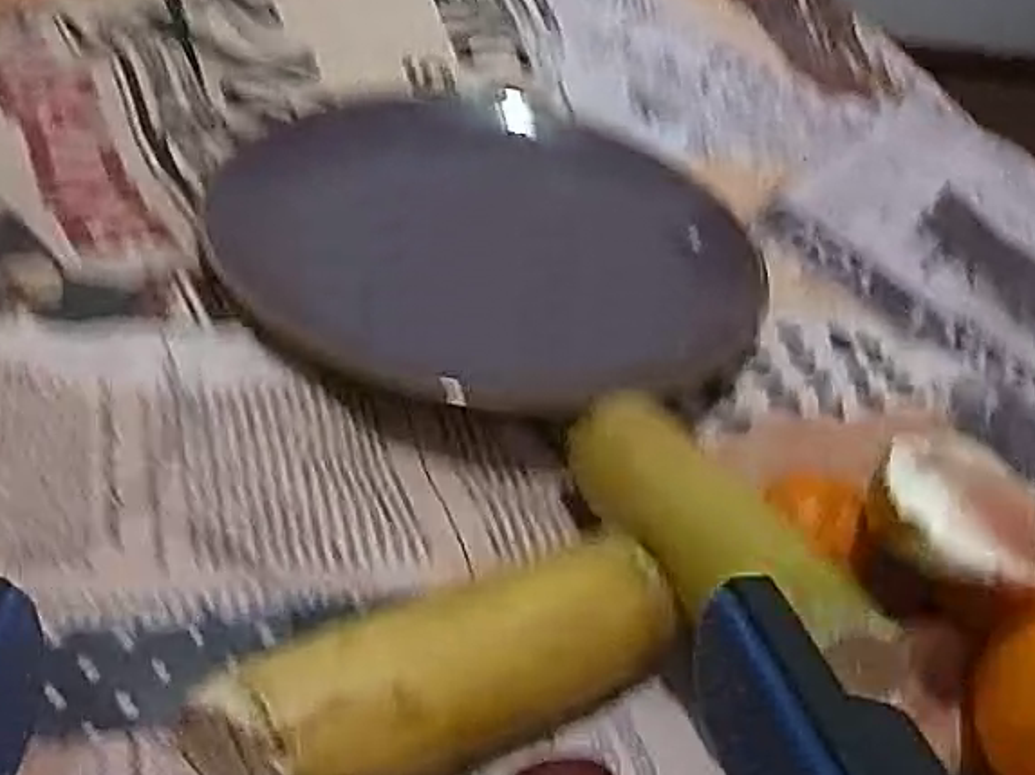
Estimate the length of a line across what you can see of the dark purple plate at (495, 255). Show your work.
Real size ≈ 19.3 cm
Edges: (208, 198), (765, 299)
Size in the image = sqrt((765 - 208)^2 + (299 - 198)^2) = 566 px
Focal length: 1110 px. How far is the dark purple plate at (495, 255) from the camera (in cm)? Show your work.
Distance from the camera = focal length * real size / size in the image = 1110 * 19.3 / 566 = 37.8 cm
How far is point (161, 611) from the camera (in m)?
0.250
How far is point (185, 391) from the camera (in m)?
0.315
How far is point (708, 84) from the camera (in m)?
0.560
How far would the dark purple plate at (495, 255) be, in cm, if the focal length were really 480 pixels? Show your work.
Distance from the camera = focal length * real size / size in the image = 480 * 19.3 / 566 = 16.4 cm
